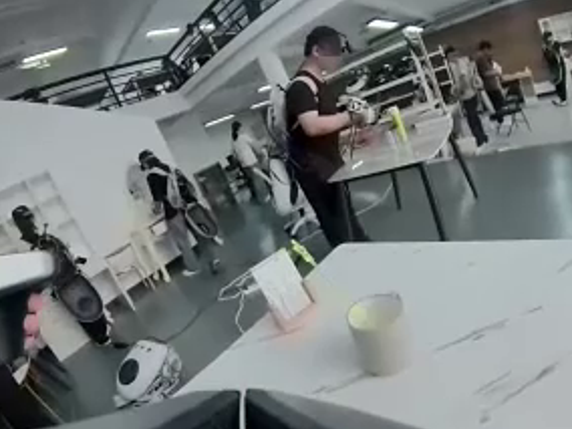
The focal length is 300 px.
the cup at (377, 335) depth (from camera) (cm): 38.2
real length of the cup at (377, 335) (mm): 119
